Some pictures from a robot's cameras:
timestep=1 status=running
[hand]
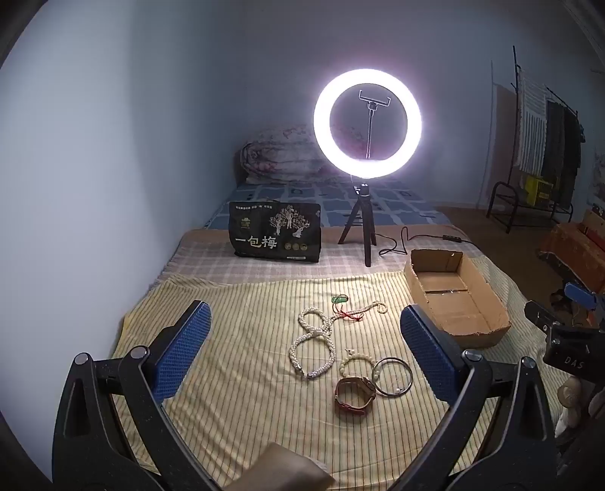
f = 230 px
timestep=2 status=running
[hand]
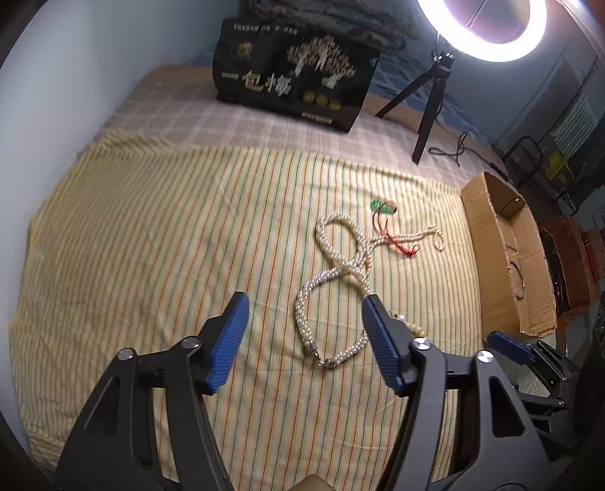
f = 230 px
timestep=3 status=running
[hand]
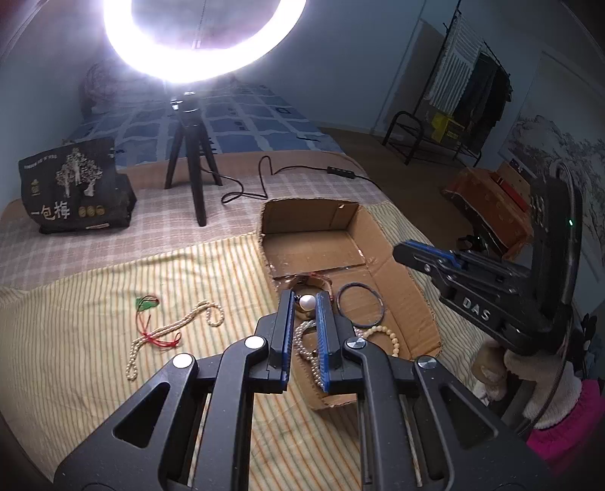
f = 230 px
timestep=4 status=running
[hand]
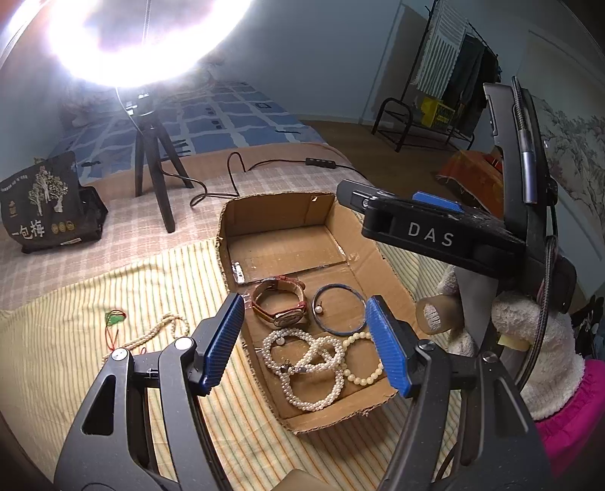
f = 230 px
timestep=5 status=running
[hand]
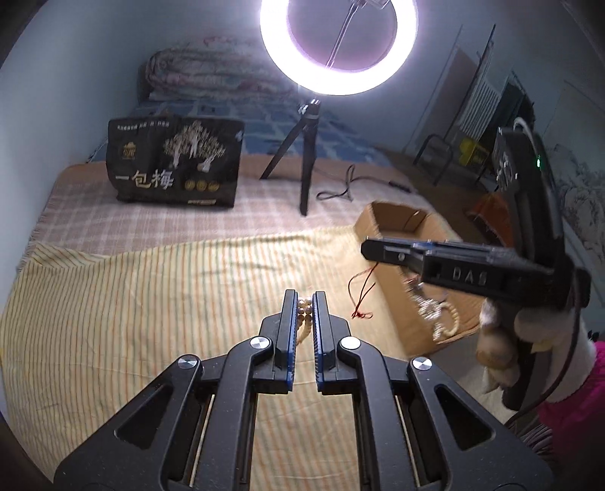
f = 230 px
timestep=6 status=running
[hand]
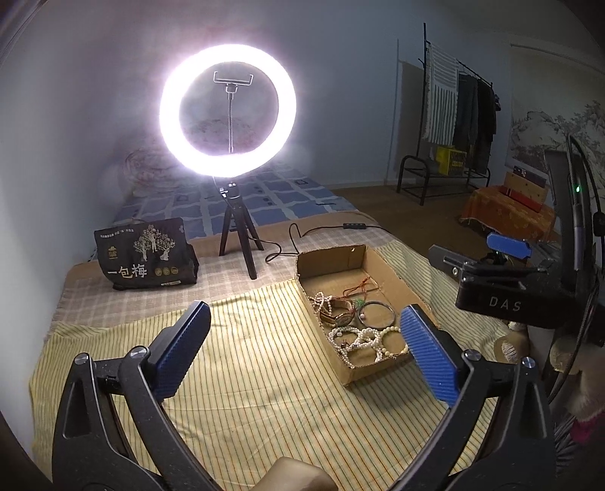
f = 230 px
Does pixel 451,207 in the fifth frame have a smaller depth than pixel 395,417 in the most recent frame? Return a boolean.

false

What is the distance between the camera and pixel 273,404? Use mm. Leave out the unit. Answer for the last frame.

252

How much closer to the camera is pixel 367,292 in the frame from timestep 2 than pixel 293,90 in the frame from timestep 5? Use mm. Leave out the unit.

755

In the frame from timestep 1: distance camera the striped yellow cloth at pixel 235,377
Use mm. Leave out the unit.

301

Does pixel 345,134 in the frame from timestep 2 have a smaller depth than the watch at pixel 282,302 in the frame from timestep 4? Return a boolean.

false

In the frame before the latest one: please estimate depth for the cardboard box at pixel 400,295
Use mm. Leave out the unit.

280

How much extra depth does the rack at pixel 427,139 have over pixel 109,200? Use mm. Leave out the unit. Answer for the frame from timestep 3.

1419

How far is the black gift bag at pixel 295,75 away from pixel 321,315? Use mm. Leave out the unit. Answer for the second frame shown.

305

